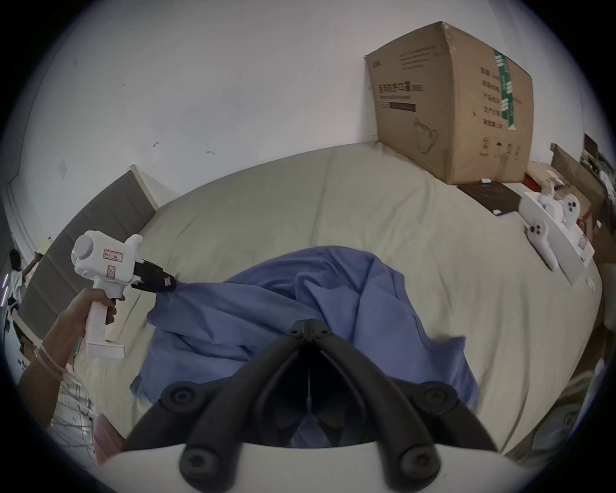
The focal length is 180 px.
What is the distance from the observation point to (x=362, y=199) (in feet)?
1.390

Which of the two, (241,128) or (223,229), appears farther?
(241,128)

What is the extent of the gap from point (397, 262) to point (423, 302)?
3.18 inches

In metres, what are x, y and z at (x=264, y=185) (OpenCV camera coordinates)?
(-0.161, -0.225, 0.635)

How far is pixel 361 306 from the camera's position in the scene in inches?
8.29

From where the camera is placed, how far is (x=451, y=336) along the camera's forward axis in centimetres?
16.6

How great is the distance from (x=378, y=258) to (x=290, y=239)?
0.593 feet

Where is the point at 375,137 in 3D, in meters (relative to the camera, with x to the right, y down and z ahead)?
(0.375, -0.604, 0.852)

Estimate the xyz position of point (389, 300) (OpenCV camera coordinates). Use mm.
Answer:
(104, 69, 211)

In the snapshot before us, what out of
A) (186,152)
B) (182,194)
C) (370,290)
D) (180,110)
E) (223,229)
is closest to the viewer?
(370,290)

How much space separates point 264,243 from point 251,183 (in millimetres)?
422

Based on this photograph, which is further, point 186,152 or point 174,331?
point 186,152

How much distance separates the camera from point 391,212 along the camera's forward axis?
367mm

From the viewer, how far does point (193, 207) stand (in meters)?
0.687

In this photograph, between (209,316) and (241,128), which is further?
(241,128)

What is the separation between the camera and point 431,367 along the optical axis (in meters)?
0.140

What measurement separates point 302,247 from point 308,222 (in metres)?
0.079

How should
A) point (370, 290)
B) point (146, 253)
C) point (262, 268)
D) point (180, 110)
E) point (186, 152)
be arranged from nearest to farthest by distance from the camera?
point (370, 290), point (262, 268), point (146, 253), point (180, 110), point (186, 152)

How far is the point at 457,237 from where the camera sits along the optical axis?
27.3 cm

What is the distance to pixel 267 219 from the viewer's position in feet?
1.480

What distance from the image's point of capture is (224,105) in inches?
26.68

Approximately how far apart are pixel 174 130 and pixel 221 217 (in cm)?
75.7
